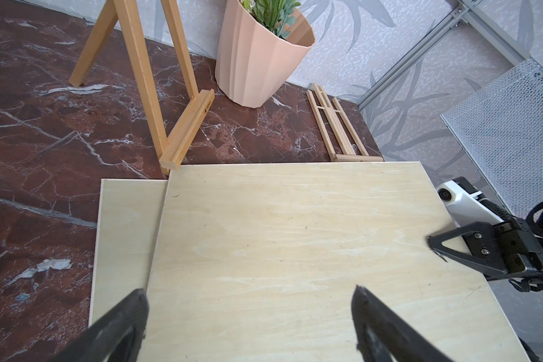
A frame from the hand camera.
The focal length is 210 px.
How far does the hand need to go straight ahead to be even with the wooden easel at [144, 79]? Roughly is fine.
213 mm
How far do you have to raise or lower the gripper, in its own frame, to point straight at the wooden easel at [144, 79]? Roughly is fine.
up by 79 mm
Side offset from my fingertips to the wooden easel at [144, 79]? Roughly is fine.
left by 127 mm
